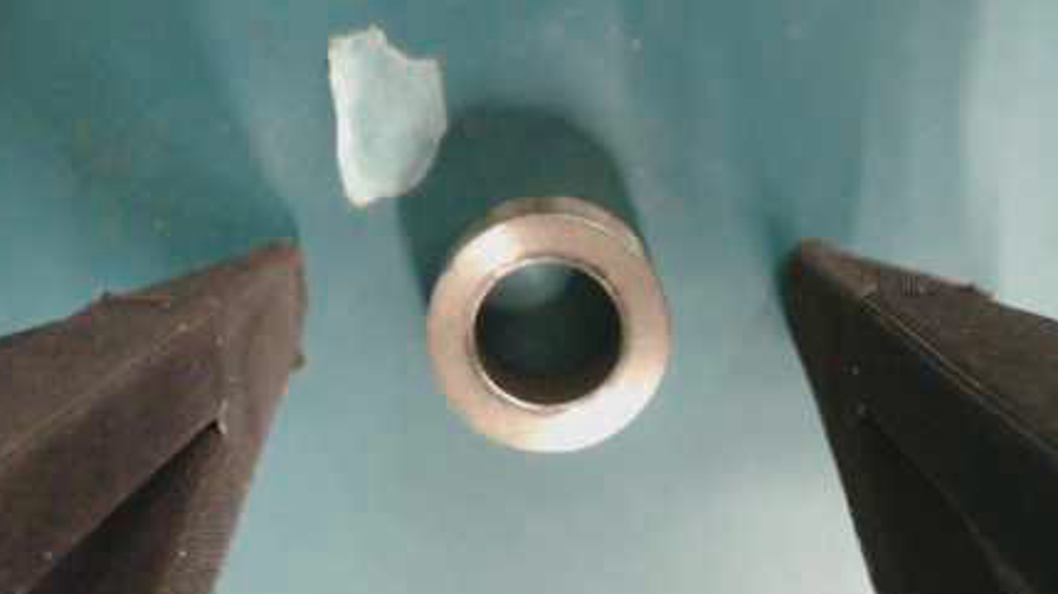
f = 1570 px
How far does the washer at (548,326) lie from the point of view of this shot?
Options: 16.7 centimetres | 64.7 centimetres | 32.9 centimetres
16.7 centimetres
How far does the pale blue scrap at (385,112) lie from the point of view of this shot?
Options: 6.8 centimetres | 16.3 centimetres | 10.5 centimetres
16.3 centimetres
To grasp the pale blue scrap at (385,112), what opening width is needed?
1.2 centimetres.
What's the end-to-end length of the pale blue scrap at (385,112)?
1.8 centimetres.
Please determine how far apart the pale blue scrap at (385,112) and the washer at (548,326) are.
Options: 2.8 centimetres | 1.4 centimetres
2.8 centimetres
